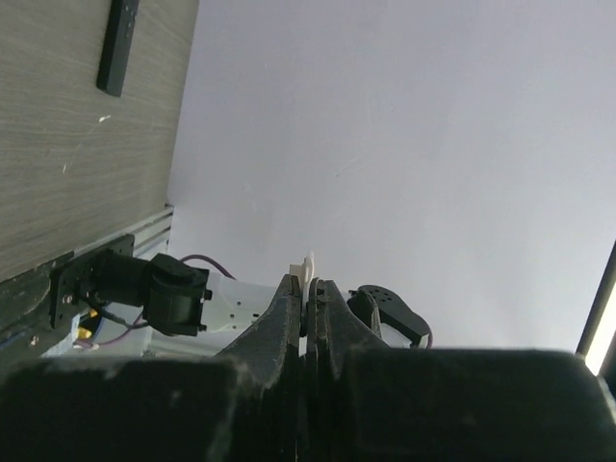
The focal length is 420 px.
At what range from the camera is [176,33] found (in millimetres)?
642

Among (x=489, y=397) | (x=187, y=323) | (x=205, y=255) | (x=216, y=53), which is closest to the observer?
(x=489, y=397)

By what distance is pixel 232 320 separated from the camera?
52.5 centimetres

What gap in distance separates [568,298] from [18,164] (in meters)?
0.99

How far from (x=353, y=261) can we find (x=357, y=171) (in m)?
0.18

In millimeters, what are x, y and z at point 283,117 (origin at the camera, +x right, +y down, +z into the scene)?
(-46, -217, 801)

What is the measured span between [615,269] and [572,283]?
68.15 inches

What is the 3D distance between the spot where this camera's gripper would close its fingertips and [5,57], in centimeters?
31.5

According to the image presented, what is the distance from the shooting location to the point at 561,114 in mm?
800

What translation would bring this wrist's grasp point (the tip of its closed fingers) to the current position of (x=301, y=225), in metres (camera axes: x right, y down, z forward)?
(-0.012, -0.029, 0.696)

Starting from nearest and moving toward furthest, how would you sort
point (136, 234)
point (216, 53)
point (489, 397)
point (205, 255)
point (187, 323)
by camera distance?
point (489, 397) → point (187, 323) → point (136, 234) → point (216, 53) → point (205, 255)

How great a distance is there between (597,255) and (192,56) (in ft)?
3.00

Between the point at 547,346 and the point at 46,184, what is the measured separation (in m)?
0.97

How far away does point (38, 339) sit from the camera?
1.421 ft

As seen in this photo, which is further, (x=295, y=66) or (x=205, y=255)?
(x=205, y=255)

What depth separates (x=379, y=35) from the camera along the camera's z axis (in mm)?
770

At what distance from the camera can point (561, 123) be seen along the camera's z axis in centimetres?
80.3

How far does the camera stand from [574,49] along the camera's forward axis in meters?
0.77

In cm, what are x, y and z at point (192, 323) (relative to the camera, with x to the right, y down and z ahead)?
(-14.2, 11.5, 51.7)

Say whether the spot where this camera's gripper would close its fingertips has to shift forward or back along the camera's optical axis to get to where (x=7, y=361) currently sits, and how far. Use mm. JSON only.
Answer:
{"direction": "forward", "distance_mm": 242}

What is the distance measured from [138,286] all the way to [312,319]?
473 mm

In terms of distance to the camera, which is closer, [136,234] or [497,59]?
[136,234]

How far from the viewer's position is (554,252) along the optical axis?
85.9cm

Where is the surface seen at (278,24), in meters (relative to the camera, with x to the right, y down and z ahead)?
(-0.053, -0.380, 0.766)

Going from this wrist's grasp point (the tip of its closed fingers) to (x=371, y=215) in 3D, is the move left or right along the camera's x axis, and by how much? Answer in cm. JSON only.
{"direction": "right", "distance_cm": 12.8}

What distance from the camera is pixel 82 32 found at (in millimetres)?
400
